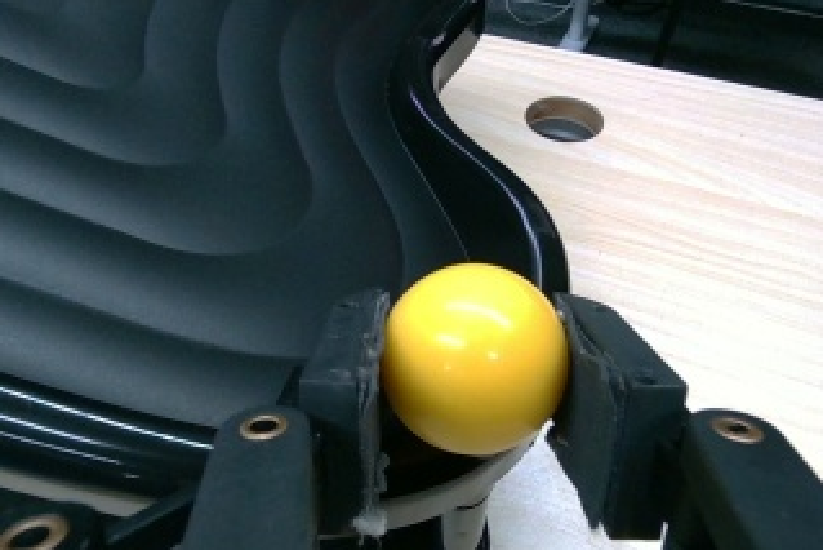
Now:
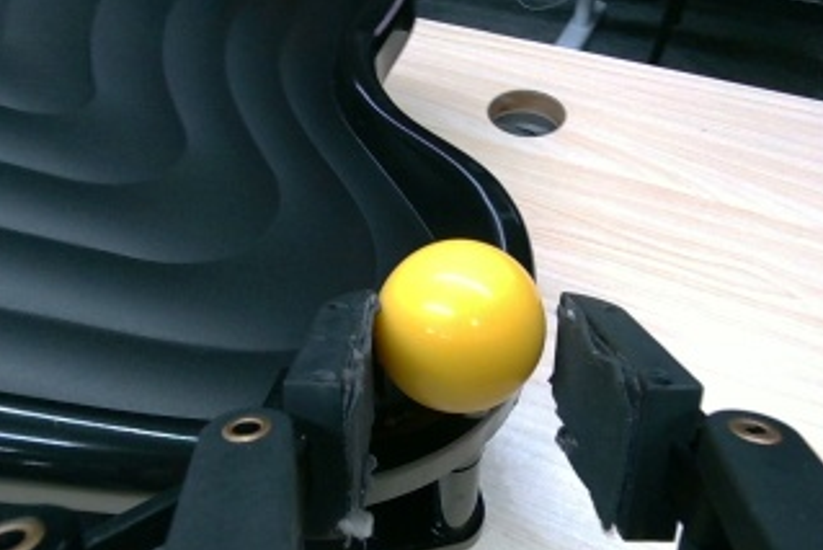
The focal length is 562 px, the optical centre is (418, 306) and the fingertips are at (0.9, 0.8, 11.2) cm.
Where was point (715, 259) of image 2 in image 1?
[768, 261]
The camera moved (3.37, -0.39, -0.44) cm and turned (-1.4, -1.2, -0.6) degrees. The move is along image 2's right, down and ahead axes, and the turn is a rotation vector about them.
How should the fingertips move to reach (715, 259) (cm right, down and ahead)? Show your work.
Same point in image 1: (768, 261)
Lens distortion: small
Without the rotation = (768, 261) rotated by (1.4, 1.2, 0.6) degrees = (786, 250)
Shift in x = 786 - 715 = 71 px
Pixels from centre = 786 - 418 = 368 px
Depth = (focal length × move right - pixels from centre × move ahead) / shift = (562 × 3.37 - 368 × (-0.44)) / 71 = (1893.94 - (-161.92)) / 71 = 2055.86 / 71 = 29.0 cm
Right of the camera = (x - centre x) × depth / focal length = (715 - 418) × 29.0 / 562 = 15.3 cm
Down from the camera = (y - centre y) × depth / focal length = (259 - 306) × 29.0 / 562 = -2.4 cm
From the fingertips = (right, down, depth) - fingertips = (15.3, -2.4, 29.0) - (0.9, 0.8, 11.2) = (14.4, -3.2, 17.8) cm
If I closed now, would that point be between the fingertips? no
